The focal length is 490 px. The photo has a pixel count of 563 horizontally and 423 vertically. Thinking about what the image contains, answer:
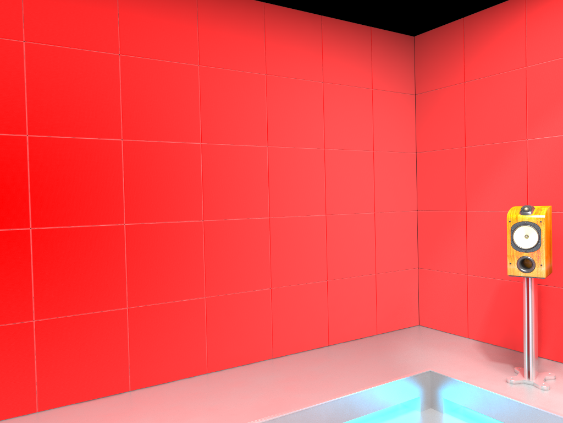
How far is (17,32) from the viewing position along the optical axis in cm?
259

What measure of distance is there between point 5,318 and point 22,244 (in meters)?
0.39

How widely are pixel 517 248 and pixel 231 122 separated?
6.38 feet

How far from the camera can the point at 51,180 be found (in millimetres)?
2682

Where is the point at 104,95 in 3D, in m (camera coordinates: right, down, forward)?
(-1.03, -0.67, 2.83)

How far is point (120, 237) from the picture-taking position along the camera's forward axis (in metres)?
2.88

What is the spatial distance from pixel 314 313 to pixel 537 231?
1.62 meters

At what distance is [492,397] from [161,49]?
2843 mm

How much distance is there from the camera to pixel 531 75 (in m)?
3.34

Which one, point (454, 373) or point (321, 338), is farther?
point (321, 338)

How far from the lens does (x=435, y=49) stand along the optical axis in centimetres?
401

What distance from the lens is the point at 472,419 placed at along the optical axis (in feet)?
9.80

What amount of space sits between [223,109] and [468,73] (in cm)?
194

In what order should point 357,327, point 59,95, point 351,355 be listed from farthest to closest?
1. point 357,327
2. point 351,355
3. point 59,95

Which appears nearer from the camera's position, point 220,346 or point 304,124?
point 220,346

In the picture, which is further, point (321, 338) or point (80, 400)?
point (321, 338)

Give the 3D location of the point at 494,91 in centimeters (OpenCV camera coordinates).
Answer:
(156, -88, 358)

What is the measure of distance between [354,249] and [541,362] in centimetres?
148

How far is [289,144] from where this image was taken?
352 centimetres

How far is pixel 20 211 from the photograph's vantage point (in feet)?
8.53

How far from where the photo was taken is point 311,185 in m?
3.63

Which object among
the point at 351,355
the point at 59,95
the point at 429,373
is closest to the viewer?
the point at 59,95

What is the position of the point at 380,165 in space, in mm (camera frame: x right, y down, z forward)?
(809, -376, 3996)
